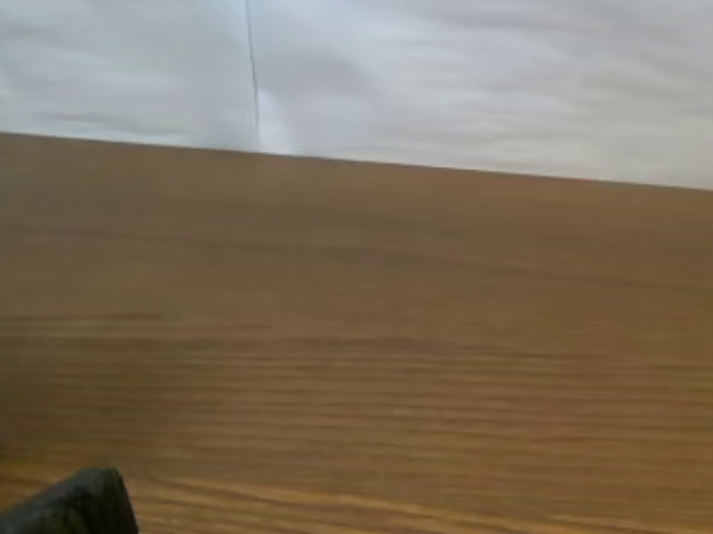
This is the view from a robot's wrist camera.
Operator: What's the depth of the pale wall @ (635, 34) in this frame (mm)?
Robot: 542
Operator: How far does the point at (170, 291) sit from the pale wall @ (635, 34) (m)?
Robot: 0.406
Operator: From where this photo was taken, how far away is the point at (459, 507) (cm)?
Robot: 30.3
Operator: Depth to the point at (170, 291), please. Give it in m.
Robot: 0.468
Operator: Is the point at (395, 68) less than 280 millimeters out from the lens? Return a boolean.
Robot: false
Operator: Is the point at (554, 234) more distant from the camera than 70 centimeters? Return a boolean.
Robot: false
